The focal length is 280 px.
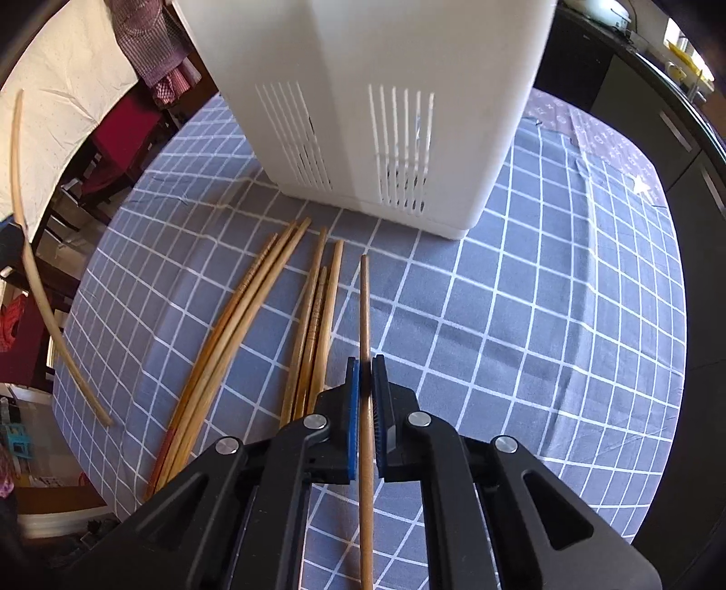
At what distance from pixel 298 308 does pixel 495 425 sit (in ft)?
0.395

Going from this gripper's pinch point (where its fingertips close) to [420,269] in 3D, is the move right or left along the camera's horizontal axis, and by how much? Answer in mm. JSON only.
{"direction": "right", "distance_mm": 31}

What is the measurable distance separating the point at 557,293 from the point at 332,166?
14.3 cm

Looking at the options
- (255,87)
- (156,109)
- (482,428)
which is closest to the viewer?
(255,87)

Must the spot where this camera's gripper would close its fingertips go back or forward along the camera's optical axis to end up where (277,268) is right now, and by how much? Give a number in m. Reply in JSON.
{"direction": "forward", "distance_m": 0.026}

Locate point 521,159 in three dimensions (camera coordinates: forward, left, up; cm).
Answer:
(16.8, -12.3, 10.7)

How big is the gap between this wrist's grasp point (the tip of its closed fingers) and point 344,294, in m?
0.045

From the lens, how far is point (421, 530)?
103 mm

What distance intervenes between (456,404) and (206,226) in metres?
0.199

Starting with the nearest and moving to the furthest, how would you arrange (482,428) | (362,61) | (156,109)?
(362,61)
(482,428)
(156,109)

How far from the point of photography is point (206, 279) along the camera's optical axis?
16.3 cm

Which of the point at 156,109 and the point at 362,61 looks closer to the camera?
the point at 362,61

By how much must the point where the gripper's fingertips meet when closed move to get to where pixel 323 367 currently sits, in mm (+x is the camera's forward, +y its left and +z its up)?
(6, 19, 3)

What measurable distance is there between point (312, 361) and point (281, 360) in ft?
0.058

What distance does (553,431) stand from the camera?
11.1cm

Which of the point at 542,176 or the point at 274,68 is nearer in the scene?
the point at 274,68

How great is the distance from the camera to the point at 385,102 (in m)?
0.078

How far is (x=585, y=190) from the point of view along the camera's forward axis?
0.154 meters

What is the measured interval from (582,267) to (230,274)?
0.225 meters

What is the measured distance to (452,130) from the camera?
7.8 cm

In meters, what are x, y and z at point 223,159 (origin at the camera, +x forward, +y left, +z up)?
(0.203, 0.121, 0.123)

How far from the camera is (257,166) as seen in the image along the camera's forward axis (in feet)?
0.629

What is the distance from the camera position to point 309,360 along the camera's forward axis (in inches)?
5.38

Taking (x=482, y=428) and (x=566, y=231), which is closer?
(x=482, y=428)

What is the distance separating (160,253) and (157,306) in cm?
4.6

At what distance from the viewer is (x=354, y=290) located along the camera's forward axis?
149 millimetres

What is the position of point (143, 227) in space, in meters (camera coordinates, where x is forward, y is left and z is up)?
(0.193, 0.199, 0.066)
